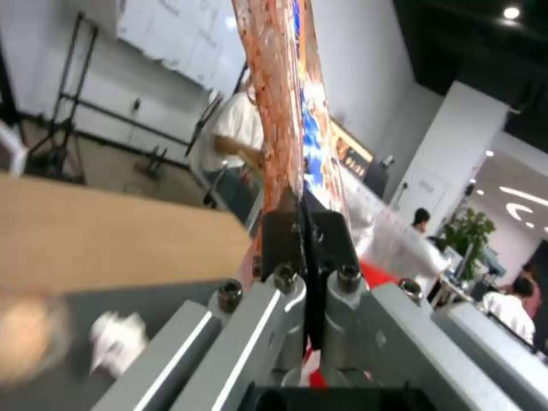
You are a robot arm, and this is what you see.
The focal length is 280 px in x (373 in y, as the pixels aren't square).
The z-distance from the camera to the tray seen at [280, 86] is 134 mm.
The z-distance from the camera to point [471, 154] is 4590 mm.
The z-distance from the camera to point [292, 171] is 133 mm.
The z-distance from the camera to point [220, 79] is 3244 mm.
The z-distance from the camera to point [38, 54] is 2137 mm.
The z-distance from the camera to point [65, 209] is 569 mm.
